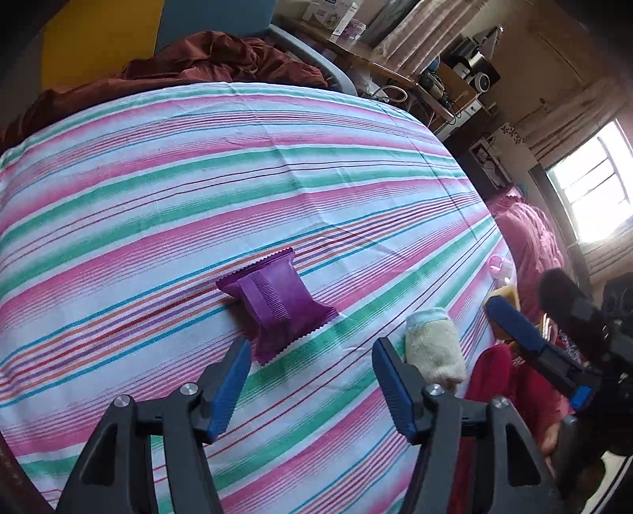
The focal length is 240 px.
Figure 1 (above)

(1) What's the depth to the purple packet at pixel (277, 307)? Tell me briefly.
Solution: Its depth is about 14.3 centimeters.
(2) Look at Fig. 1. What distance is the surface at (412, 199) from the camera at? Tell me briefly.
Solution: Maybe 31.6 centimeters.
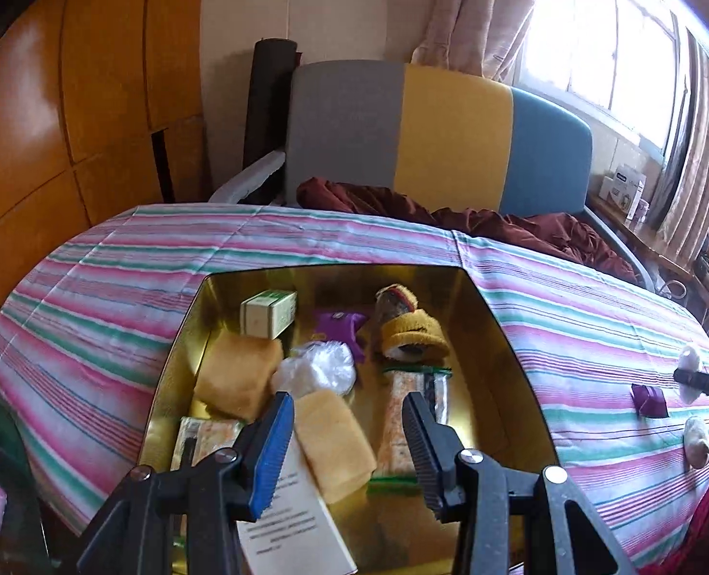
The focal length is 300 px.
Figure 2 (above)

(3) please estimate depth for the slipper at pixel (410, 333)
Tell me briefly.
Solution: Estimated at 24.7 centimeters.
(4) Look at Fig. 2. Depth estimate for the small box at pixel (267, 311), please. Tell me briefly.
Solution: The depth is 23.4 centimeters.
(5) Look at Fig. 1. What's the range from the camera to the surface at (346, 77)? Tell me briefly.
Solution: Around 47.3 centimeters.
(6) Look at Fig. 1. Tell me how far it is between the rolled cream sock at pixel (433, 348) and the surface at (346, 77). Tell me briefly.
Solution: Somewhere around 64.9 centimeters.
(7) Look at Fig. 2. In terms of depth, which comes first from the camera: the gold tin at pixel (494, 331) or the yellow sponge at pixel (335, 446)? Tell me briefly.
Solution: Pretty sure it's the yellow sponge.
